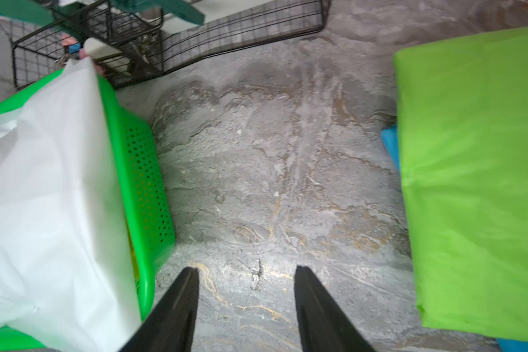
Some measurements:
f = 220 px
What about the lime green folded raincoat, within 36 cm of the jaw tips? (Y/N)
Y
